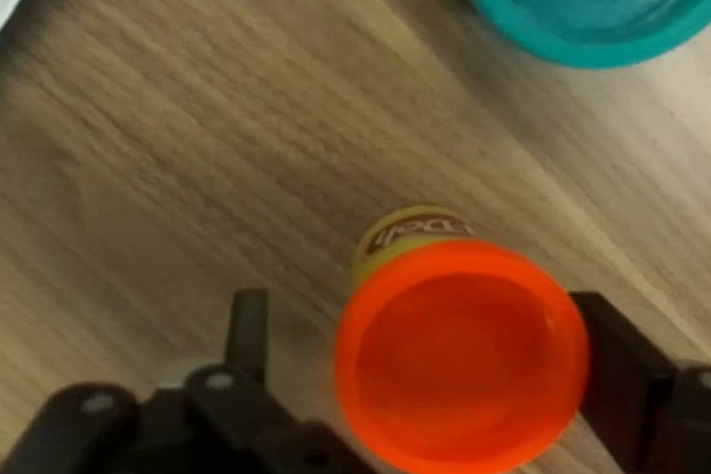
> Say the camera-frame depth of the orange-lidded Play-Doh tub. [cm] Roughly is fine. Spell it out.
fifteen centimetres
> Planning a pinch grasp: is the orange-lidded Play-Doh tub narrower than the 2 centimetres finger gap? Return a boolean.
false
